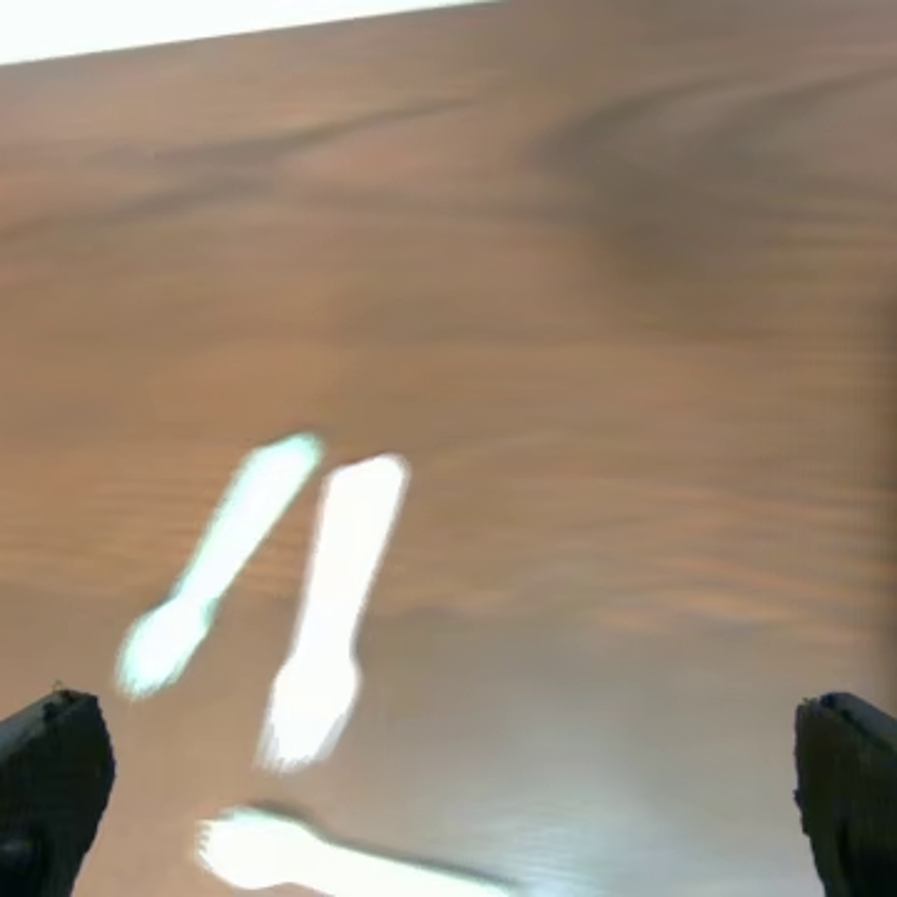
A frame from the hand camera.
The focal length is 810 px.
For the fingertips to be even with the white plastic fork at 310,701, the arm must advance 24.9 cm.
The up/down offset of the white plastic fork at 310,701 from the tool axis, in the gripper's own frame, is 23.0 cm down.
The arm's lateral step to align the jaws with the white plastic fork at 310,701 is 6.6 cm left.
